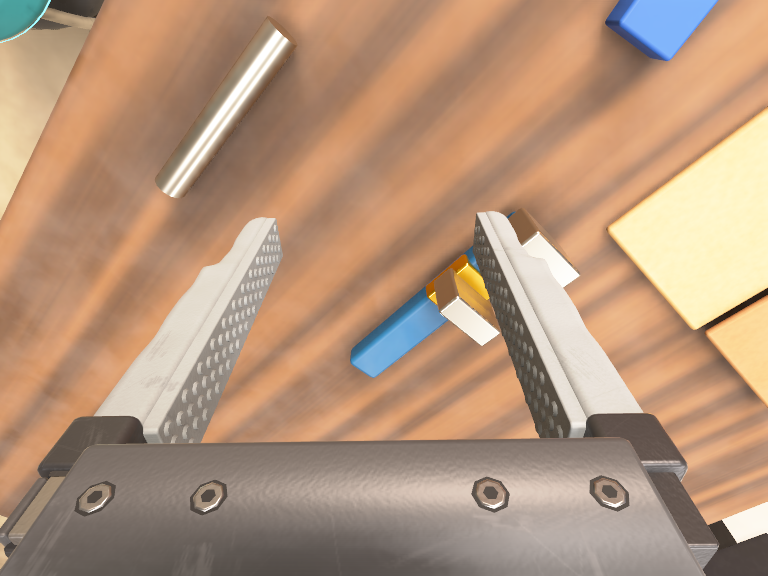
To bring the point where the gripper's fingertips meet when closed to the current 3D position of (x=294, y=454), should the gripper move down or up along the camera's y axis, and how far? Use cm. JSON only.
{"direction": "down", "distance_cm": 4.5}

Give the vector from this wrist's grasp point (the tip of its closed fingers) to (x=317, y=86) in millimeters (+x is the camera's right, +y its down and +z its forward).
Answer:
(-33, -88, 64)

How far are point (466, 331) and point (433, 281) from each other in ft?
0.147

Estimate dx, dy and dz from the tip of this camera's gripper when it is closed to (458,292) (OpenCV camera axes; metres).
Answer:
(0.046, 0.023, 0.080)

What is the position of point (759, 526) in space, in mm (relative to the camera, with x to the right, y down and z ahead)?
(1446, 919, 1645)

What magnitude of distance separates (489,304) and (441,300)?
0.139 ft

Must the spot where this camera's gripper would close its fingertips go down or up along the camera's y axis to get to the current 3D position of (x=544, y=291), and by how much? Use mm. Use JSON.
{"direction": "down", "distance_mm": 22}

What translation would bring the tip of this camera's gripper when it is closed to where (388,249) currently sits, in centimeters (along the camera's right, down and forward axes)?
(0.6, -0.5, 11.8)

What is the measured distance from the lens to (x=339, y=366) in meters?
0.343

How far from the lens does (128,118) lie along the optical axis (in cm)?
24.0

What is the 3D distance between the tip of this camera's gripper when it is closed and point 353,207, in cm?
10.7

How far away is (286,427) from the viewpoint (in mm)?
384

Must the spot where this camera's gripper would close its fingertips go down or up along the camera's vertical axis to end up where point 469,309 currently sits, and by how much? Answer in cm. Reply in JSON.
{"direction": "down", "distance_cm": 3.3}

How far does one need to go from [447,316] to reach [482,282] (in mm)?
40

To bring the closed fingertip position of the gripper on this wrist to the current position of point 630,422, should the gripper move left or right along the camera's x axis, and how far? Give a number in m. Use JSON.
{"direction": "right", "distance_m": 0.046}

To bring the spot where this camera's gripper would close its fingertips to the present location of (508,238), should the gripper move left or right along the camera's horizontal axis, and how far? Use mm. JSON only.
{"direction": "right", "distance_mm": 44}

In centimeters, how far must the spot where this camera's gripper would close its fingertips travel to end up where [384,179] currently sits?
10.2

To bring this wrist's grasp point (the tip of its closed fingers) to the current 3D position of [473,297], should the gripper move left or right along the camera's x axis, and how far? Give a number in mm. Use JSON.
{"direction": "right", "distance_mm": 58}

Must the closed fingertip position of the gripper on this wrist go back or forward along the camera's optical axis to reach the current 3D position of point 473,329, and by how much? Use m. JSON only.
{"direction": "forward", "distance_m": 0.088}

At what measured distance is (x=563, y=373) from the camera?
88mm
